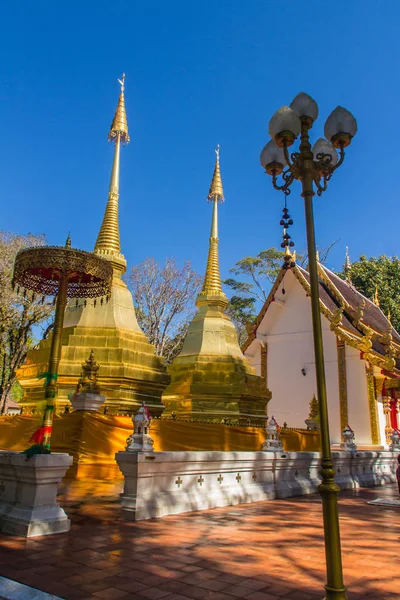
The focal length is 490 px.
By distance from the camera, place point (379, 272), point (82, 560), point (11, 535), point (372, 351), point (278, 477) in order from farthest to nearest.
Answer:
1. point (379, 272)
2. point (372, 351)
3. point (278, 477)
4. point (11, 535)
5. point (82, 560)

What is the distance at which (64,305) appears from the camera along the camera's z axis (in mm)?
7461

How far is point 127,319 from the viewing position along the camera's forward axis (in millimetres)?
15609

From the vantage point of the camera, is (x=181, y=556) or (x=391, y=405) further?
(x=391, y=405)

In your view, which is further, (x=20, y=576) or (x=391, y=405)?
(x=391, y=405)

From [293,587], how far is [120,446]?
23.7ft

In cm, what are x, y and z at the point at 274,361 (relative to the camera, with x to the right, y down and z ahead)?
(340, 281, 2223)

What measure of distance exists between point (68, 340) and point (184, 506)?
8210mm

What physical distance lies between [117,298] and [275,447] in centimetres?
780

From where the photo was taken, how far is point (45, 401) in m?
6.59

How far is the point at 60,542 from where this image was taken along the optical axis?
520 cm

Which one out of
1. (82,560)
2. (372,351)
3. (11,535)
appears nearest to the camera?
(82,560)

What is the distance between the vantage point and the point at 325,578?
4.25 meters

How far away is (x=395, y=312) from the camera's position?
29.2 metres

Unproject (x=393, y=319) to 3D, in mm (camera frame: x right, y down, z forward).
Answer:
(11511, 1160, 28984)

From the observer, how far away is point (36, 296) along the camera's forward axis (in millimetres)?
22250

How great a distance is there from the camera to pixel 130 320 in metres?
15.7

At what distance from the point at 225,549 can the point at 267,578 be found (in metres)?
1.00

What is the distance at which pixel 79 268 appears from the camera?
7.90 m

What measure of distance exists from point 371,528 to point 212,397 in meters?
10.4

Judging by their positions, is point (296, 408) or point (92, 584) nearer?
point (92, 584)

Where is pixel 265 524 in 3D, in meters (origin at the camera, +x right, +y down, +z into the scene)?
(0.89, 3.06, 6.65)

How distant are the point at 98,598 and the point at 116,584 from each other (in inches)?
12.8
